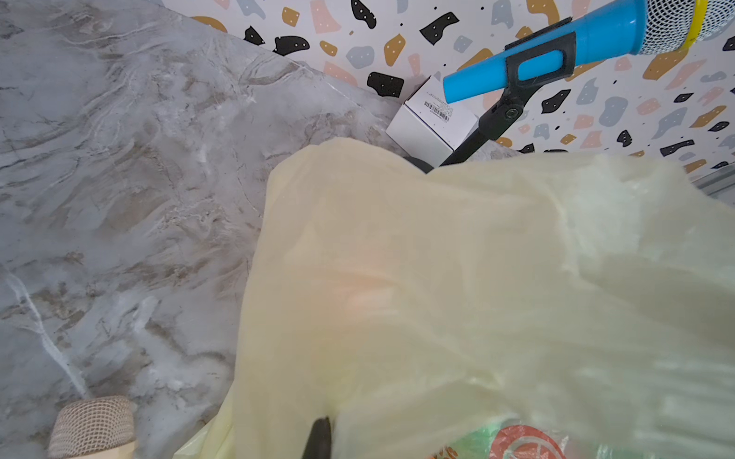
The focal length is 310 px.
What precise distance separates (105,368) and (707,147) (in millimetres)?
932

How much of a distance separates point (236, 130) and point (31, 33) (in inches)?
8.35

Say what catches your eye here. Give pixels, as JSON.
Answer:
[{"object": "pale-yellow plastic bag", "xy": [475, 281]}]

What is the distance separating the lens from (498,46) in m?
0.48

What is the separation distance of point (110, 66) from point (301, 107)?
0.21 metres

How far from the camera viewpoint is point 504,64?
0.914ft

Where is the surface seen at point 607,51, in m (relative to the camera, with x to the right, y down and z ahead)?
(0.170, -0.117, 0.258)

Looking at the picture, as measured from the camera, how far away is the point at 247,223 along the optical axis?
319mm

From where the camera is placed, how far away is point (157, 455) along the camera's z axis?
0.687ft

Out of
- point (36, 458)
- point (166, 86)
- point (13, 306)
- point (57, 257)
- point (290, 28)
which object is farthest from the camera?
point (290, 28)

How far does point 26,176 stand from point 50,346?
0.14 meters

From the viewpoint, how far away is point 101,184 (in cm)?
27.2

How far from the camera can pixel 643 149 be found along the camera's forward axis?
2.100 ft

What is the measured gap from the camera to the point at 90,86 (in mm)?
307

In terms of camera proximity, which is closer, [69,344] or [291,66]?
[69,344]

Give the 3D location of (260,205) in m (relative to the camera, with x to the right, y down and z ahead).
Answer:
(-0.118, -0.022, 0.334)

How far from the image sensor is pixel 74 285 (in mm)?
230

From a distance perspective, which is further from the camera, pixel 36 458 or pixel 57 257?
pixel 57 257
